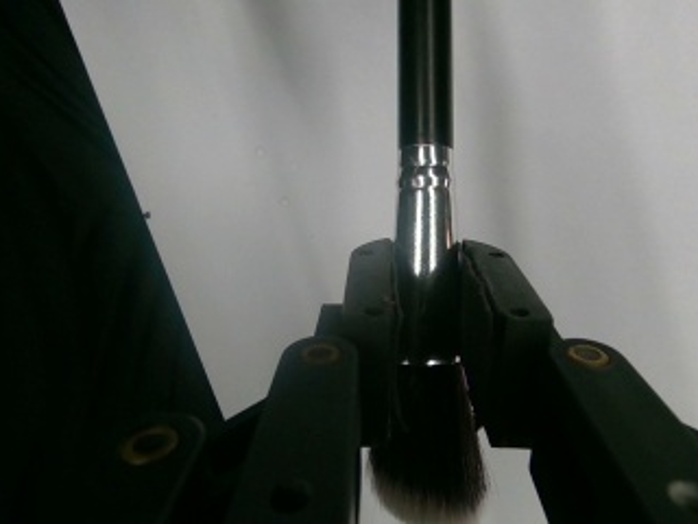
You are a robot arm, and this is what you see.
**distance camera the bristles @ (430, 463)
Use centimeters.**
8.8 cm, roughly.

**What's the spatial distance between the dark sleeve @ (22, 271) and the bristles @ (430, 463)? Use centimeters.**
Around 27.2 cm.

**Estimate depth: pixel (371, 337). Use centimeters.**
7.6 cm, roughly.

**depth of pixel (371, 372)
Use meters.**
About 0.076 m.

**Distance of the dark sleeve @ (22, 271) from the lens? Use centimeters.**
It's roughly 27.5 cm from the lens.

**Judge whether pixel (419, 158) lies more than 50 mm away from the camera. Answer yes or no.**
Yes

